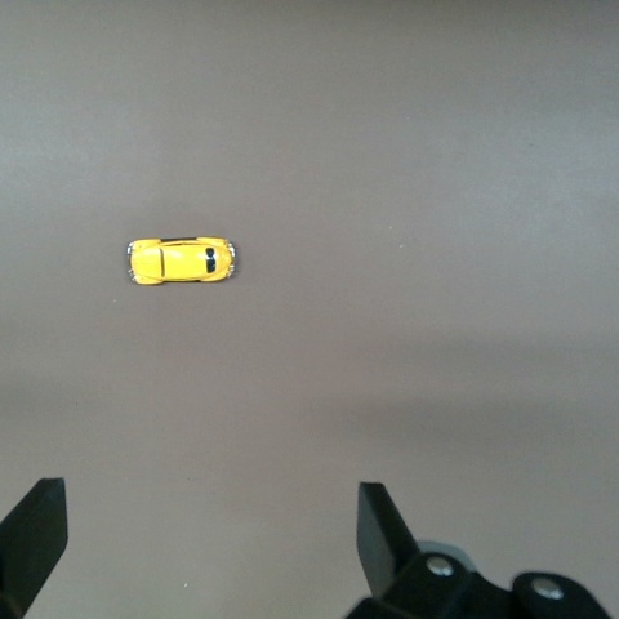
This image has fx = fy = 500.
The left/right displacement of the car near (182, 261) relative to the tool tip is 0.054 m left.
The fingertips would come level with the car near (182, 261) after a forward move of 0.356 m.
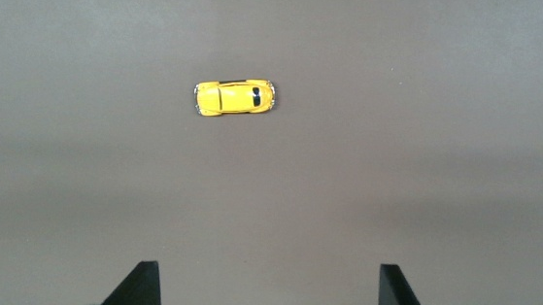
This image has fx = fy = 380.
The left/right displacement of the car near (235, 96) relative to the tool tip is 0.070 m left.
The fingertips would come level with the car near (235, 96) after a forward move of 0.356 m.
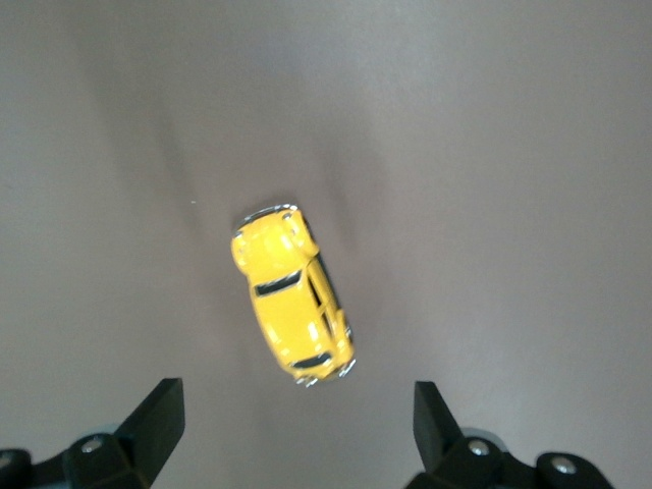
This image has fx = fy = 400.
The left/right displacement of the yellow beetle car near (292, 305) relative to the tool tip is 0.008 m left.
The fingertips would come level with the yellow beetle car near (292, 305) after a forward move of 0.058 m.
